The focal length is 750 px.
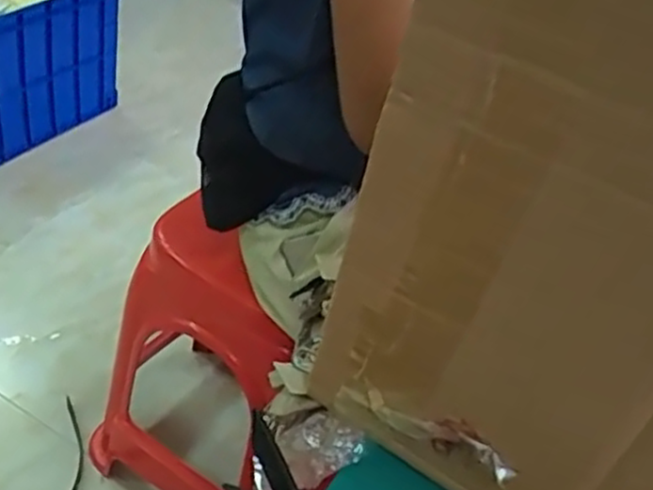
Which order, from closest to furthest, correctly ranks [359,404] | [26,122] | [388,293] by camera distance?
[388,293] < [359,404] < [26,122]

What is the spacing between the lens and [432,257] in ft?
1.267

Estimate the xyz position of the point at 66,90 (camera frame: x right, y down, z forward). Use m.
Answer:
(-0.614, -0.365, 1.748)

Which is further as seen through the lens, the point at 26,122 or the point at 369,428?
the point at 26,122

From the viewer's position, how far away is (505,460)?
41.2 centimetres

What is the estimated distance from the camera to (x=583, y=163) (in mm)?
326

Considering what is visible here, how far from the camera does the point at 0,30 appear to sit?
152.8cm

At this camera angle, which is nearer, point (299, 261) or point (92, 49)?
point (299, 261)

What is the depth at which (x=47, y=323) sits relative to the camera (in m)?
1.385

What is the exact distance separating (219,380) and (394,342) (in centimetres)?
99.8

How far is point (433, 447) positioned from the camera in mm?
434

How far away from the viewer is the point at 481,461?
1.364 ft

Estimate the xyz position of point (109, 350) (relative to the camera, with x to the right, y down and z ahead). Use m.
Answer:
(-0.407, 0.197, 1.359)

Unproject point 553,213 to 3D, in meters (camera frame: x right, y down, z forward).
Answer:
(0.096, -0.012, 0.347)

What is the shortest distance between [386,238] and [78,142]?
1664mm

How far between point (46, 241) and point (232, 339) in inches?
31.89

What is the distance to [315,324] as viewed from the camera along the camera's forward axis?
65.7cm

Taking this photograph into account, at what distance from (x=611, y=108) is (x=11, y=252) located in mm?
1409

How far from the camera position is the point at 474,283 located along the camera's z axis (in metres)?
0.384

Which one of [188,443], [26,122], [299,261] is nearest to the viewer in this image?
[299,261]

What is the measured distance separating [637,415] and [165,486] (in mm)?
843

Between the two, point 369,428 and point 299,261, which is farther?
point 299,261

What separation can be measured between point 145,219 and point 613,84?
147.3cm
